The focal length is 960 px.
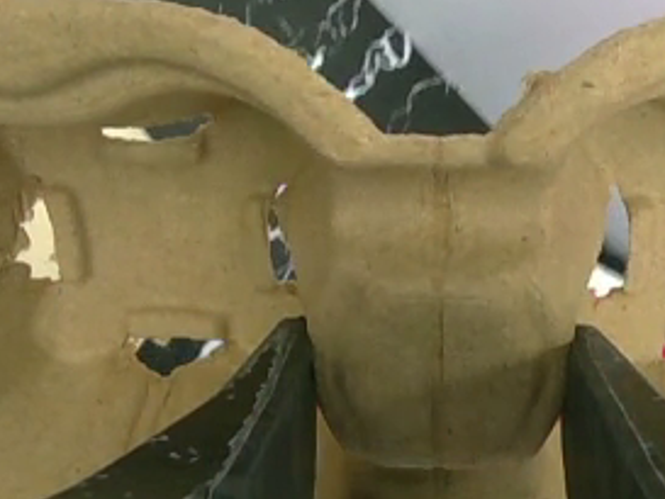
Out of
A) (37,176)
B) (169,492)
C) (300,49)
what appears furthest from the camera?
(300,49)

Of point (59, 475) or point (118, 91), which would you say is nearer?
point (118, 91)

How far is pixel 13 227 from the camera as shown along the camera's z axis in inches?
6.97

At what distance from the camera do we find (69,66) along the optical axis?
0.400 ft

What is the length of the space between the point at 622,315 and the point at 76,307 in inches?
3.96

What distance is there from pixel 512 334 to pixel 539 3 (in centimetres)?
53.6

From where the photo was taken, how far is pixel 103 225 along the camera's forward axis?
175 mm

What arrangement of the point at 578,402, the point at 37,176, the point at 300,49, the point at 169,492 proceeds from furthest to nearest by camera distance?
the point at 300,49
the point at 37,176
the point at 578,402
the point at 169,492

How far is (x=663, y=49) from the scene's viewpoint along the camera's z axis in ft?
0.356

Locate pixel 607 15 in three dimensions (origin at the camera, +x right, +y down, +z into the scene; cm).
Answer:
(17.8, -15.2, 59.8)

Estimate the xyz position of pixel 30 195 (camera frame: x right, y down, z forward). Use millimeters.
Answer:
(-53, -10, 177)

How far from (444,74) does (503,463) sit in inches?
24.17

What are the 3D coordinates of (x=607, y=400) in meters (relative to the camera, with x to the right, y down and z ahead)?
(0.030, 0.017, 0.104)

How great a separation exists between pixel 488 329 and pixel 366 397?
21 millimetres

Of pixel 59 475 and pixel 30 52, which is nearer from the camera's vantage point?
pixel 30 52

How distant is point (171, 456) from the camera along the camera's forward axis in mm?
94

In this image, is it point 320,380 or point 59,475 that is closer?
point 320,380

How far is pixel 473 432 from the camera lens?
0.450 ft

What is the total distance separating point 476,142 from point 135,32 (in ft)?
0.144

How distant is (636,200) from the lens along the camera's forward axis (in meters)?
0.157

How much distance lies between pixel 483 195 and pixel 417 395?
0.103 feet

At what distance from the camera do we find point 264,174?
163mm

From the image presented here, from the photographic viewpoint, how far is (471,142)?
120 millimetres
